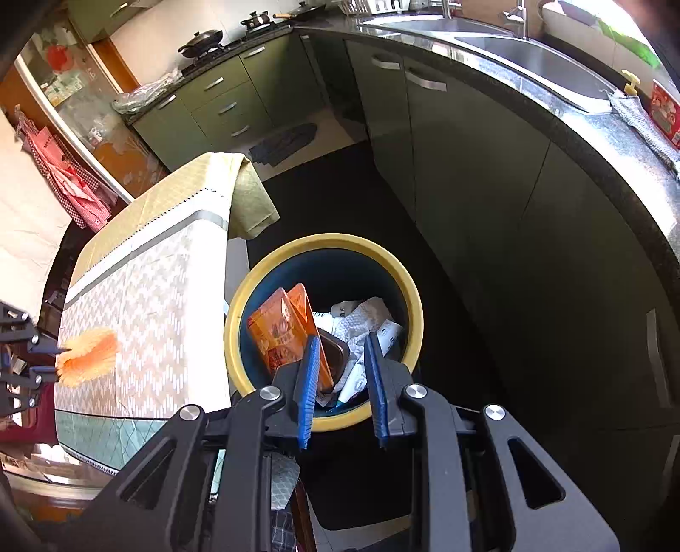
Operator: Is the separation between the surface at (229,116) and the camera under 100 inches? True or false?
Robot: True
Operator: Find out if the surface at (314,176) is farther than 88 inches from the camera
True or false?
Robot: False
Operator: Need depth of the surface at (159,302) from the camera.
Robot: Around 11.7 inches.
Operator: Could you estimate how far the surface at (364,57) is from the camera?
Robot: That's 22.6 inches.
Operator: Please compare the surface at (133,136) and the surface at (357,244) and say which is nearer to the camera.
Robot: That would be the surface at (357,244).
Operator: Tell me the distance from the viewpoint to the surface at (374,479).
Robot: That's 26.9 inches.
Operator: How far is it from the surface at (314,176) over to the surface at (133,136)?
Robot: ~53.5 inches
